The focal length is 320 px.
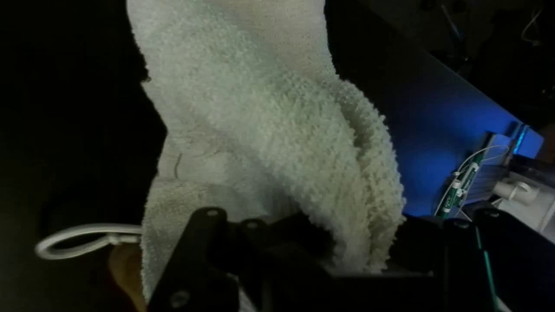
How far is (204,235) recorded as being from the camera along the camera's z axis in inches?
4.21

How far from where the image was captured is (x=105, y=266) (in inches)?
9.70

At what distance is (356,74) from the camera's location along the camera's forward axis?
0.348 m

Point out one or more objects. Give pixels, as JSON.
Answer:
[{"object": "green markers", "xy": [469, 175]}]

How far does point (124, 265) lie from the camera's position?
0.804 feet

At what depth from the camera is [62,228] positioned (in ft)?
0.703
